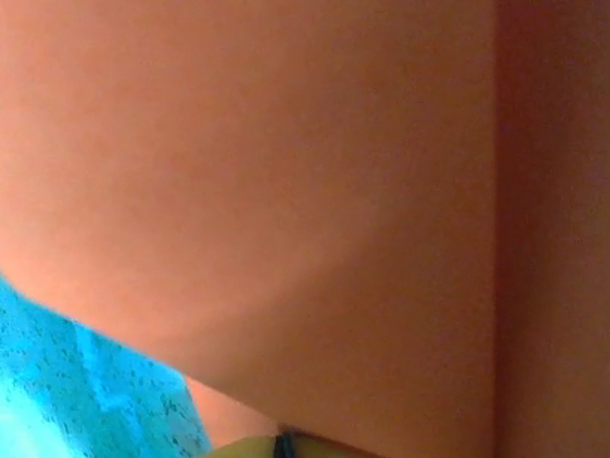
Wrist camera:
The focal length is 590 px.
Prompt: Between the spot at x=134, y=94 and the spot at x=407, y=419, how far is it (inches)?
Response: 2.7in

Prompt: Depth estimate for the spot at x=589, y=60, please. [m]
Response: 0.052m

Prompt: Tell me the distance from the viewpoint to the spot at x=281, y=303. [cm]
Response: 8.6cm

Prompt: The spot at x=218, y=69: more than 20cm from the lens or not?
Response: no

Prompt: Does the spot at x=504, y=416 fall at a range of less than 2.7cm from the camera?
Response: no

